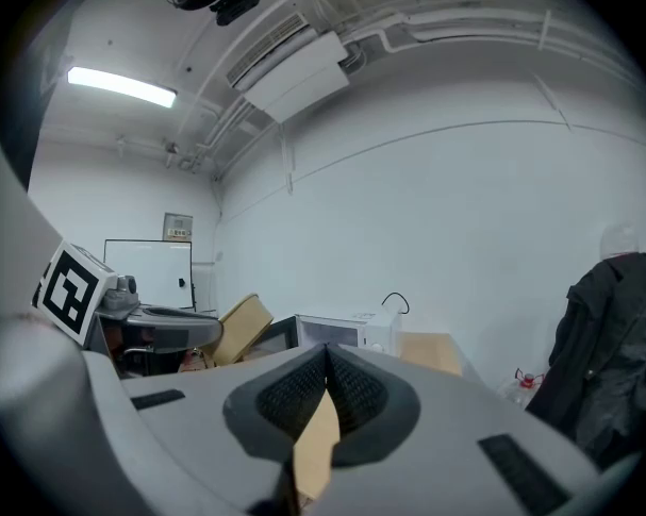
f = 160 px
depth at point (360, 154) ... 44.0 inches
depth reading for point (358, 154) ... 44.4 inches
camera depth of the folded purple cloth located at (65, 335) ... Not in frame
